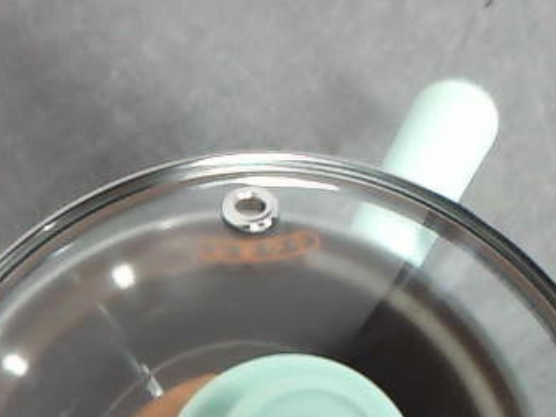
Prompt: How far is the spot at (241, 44) from me, looking through this camera? Tell me briefly.
Response: The spot at (241, 44) sits 41.1 cm from the camera.

Prompt: Check whether the spot at (203, 394) lies at a greater depth than the spot at (84, 123). Return a boolean.
Response: false

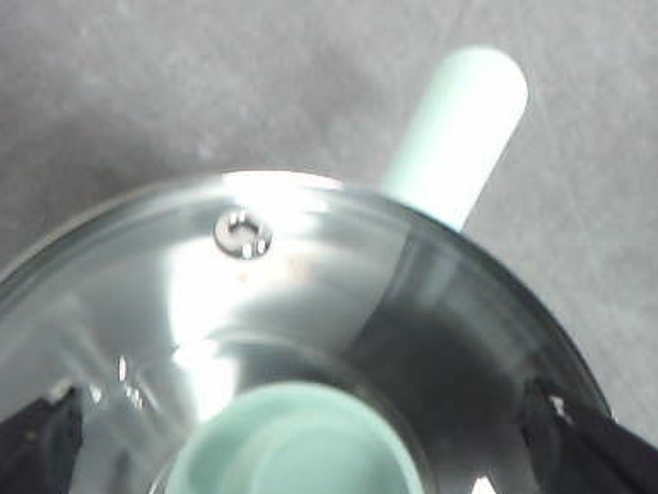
Prompt: How far is the spot at (308, 74) from me, looking through this camera? Tell me briefly.
Response: The spot at (308, 74) sits 37.8 cm from the camera.

Prompt: Check whether the spot at (390, 111) lies at a greater depth than the spot at (96, 472). Return a boolean.
Response: true

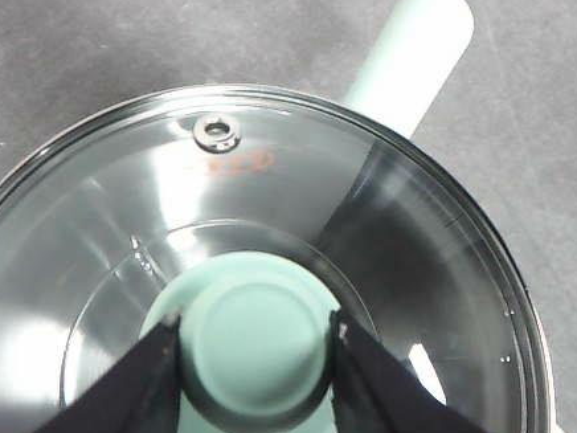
Prompt: How far is the spot at (413, 200) from me, looking through this camera? Tell me briefly.
Response: The spot at (413, 200) sits 17.7 cm from the camera.

Prompt: Check whether the spot at (560, 115) lies at a greater depth than the spot at (249, 204). Return a boolean.
Response: true

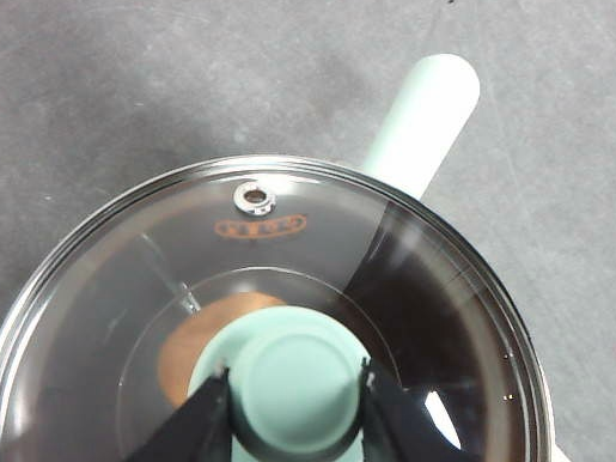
Prompt: How far is the spot at (349, 339) from me, looking through this camera? Tell me briefly.
Response: The spot at (349, 339) sits 12.4 cm from the camera.

Prompt: Check whether the spot at (123, 62) lies at a greater depth than the spot at (158, 454). Return a boolean.
Response: true

